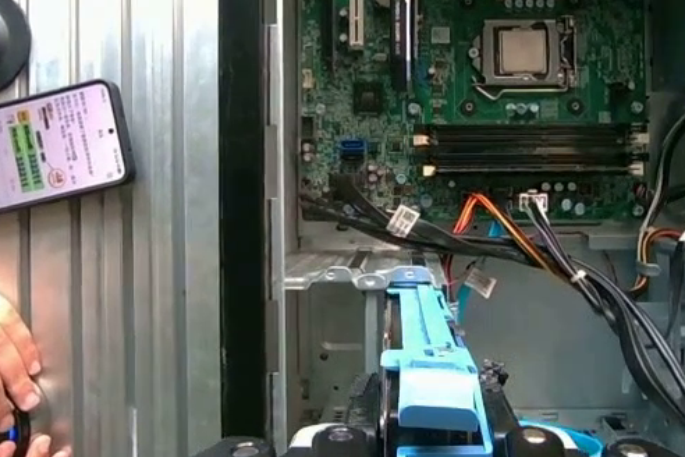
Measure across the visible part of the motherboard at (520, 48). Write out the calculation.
True size ≈ 24.4 cm
Endpoints: (299, 51), (643, 47)
Size in the image = √((643 − 299)² + (51 − 47)²) = 344 px
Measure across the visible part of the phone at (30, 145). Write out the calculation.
True size ≈ 7.8 cm
Endpoints: (20, 99), (44, 202)
Size in the image = √((44 − 20)² + (202 − 99)²) = 106 px
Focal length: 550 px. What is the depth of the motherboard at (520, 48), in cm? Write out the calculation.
Distance = focal length × true size / size in the image = 550 × 24.4 / 344 = 39.0 cm
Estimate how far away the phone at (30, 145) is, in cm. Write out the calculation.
Distance = focal length × true size / size in the image = 550 × 7.8 / 106 = 40.5 cm
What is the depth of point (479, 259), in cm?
34.9
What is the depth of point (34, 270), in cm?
41.1
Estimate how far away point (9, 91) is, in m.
0.412
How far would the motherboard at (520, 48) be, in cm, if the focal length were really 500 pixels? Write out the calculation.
Distance = focal length × true size / size in the image = 500 × 24.4 / 344 = 35.5 cm
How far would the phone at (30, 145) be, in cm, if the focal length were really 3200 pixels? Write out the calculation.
Distance = focal length × true size / size in the image = 3200 × 7.8 / 106 = 235.5 cm
